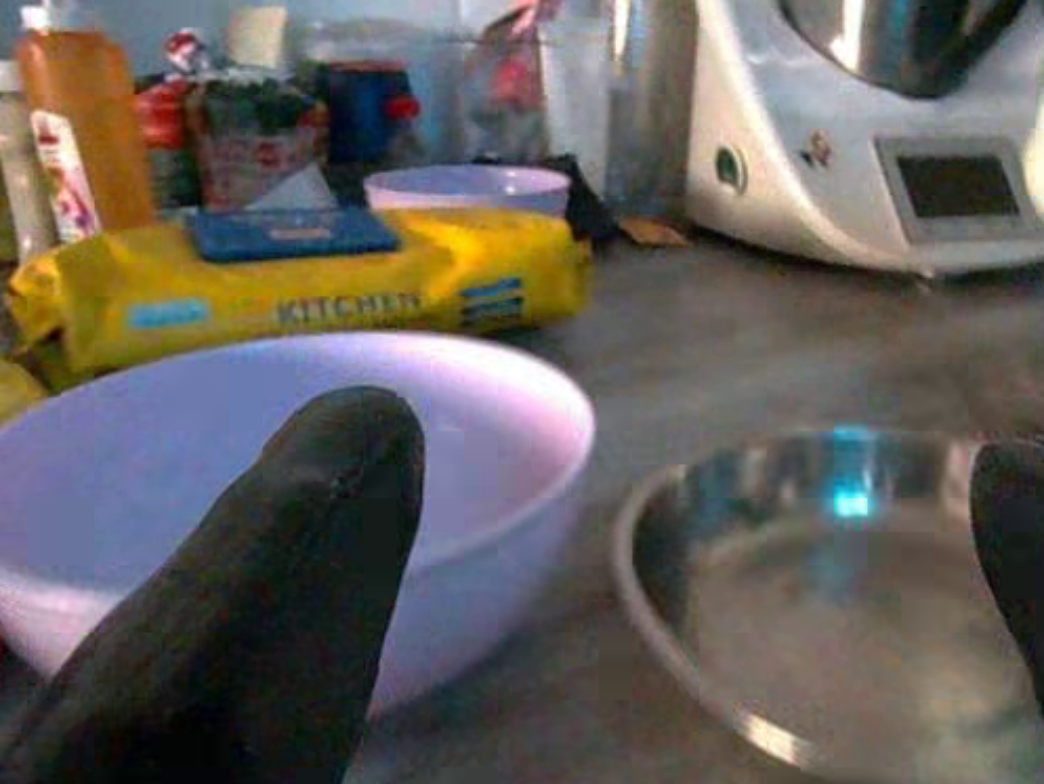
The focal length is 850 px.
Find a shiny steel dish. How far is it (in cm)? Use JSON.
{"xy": [803, 581], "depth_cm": 24.4}
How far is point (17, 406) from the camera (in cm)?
25.3
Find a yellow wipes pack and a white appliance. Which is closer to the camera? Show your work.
Yellow wipes pack: pixel (131, 297), depth ≈ 33.9 cm
White appliance: pixel (816, 164), depth ≈ 56.0 cm
Compare the depths: 33.9 < 56.0
Closer: yellow wipes pack
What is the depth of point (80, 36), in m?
0.434
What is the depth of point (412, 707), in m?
0.203
